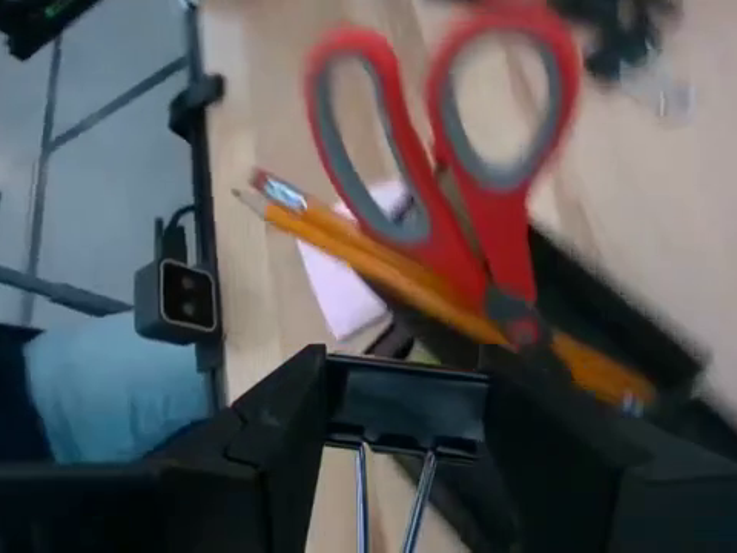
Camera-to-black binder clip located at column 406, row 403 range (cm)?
Seen from the camera, the black binder clip located at column 406, row 403 lies at a depth of 9.6 cm.
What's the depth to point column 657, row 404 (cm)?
Seen from the camera, point column 657, row 404 lies at a depth of 19.9 cm.
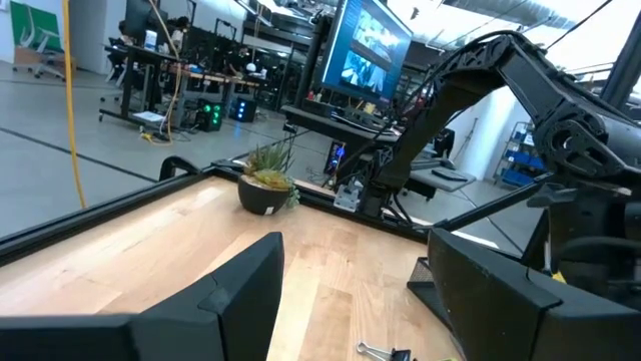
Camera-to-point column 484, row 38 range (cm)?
Seen from the camera, point column 484, row 38 lies at a depth of 42.4 cm.
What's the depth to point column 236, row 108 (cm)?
Seen from the camera, point column 236, row 108 lies at a depth of 508.2 cm.
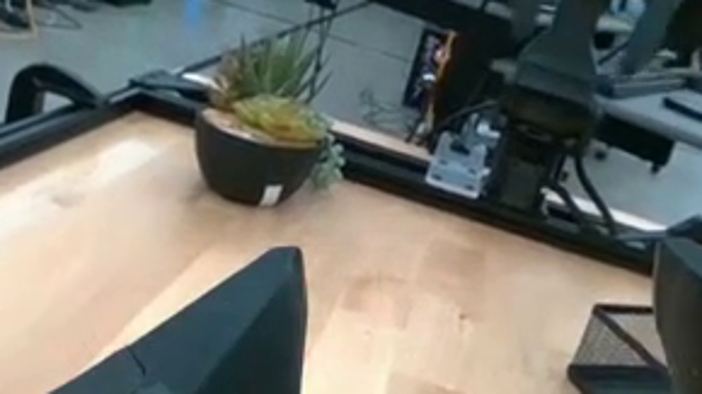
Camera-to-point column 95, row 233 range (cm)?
Seen from the camera, point column 95, row 233 lies at a depth of 51.1 cm.
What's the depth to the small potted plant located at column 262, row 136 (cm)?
Seen from the camera, the small potted plant located at column 262, row 136 lies at a depth of 58.3 cm.
